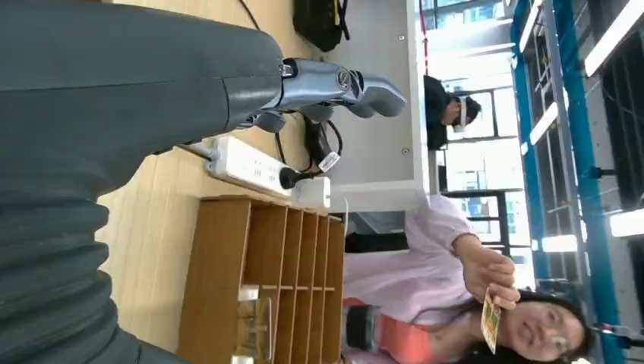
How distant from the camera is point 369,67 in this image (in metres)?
0.715

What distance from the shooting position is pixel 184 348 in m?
0.354

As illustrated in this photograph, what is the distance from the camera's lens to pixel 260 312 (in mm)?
352

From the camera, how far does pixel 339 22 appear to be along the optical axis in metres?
0.674
